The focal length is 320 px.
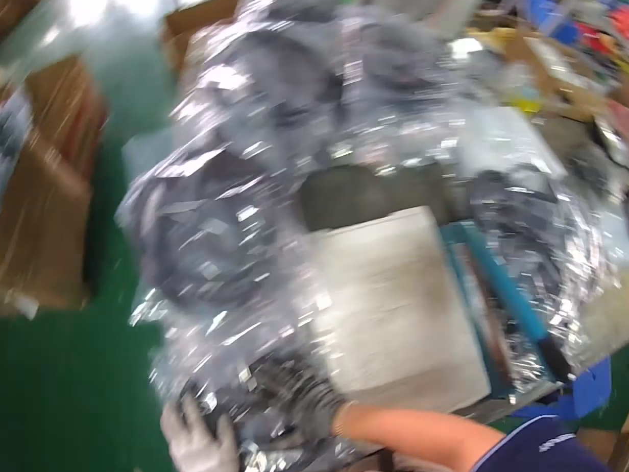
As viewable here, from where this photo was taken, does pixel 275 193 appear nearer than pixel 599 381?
Yes

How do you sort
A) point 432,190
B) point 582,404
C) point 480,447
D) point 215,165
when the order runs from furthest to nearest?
point 582,404 → point 432,190 → point 215,165 → point 480,447

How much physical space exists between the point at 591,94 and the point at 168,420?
5.113 ft

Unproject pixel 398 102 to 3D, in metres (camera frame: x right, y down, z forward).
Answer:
(0.143, -0.243, 0.515)

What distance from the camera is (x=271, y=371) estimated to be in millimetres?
477

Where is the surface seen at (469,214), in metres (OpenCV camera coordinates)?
(0.339, -0.052, 0.633)

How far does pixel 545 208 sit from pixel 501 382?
0.469m

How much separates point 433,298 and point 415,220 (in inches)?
6.19

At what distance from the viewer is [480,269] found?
53.6 cm

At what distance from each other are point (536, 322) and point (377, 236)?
1.069ft

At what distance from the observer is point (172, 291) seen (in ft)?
1.325

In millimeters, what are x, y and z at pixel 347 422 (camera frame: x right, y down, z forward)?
(39, 268, 394)

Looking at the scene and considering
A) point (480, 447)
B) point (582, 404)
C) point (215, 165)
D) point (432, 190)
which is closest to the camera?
point (480, 447)

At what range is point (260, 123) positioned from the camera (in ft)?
1.536

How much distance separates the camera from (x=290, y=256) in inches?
16.56

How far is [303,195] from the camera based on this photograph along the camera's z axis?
68.1 cm

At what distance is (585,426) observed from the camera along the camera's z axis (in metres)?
1.196

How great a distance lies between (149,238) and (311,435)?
38.1 centimetres

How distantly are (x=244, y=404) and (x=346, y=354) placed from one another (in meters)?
0.193

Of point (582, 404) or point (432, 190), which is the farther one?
point (582, 404)

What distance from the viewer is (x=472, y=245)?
1.812ft

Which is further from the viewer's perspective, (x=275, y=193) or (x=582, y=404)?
(x=582, y=404)

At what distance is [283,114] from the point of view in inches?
18.91
